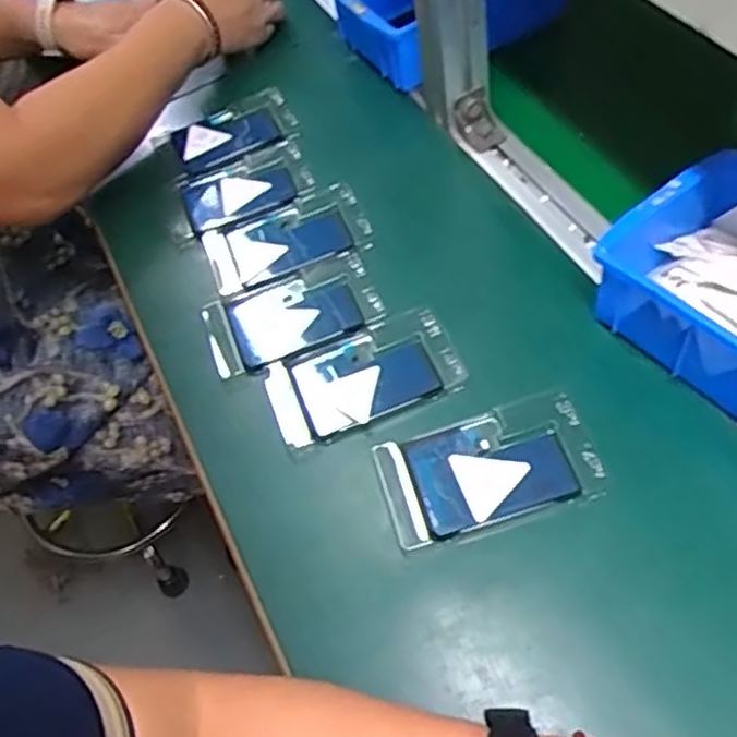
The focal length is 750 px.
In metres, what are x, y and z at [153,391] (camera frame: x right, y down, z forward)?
(-0.218, 0.024, 0.764)

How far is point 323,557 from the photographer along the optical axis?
0.443m

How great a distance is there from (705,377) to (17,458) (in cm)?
63.7

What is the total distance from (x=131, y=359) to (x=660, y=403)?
0.518 meters

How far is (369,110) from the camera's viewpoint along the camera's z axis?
67.1cm

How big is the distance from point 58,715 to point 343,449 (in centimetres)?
23.0

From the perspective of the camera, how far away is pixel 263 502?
1.564 feet

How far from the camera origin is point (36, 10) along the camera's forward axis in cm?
71.3

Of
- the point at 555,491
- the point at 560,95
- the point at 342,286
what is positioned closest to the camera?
the point at 555,491

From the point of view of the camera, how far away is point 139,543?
1115mm

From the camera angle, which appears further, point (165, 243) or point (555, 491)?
point (165, 243)

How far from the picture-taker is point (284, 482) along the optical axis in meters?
0.481

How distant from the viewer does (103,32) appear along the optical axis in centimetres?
71.6

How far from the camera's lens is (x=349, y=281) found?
543 millimetres

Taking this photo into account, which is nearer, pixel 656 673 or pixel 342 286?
pixel 656 673

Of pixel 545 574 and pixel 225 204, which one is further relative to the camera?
pixel 225 204

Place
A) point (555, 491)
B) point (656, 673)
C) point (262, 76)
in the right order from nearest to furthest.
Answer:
1. point (656, 673)
2. point (555, 491)
3. point (262, 76)

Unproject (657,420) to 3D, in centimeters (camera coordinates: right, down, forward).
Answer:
(17.6, 3.2, 45.9)

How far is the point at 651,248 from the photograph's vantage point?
49.3 cm

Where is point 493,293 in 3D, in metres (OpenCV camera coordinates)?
(0.107, -0.064, 0.643)

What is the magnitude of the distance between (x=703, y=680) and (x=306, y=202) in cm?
42.1

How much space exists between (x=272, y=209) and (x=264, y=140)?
0.089 metres

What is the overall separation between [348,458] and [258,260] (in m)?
0.181
